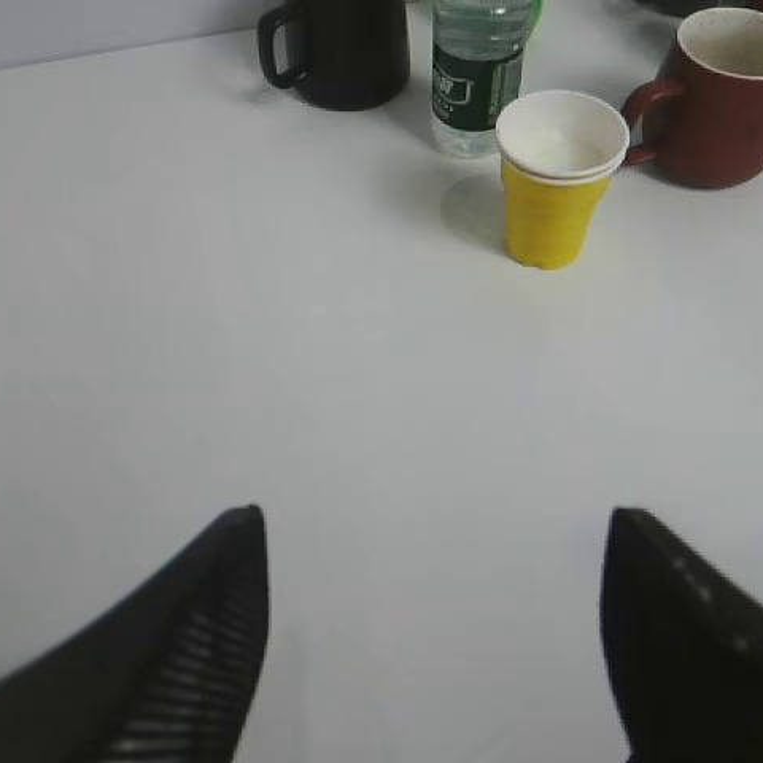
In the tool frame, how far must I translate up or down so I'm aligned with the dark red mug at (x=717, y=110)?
up 43 millimeters
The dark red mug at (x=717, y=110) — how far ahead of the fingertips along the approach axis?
394 millimeters
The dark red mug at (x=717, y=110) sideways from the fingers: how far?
right 175 millimeters
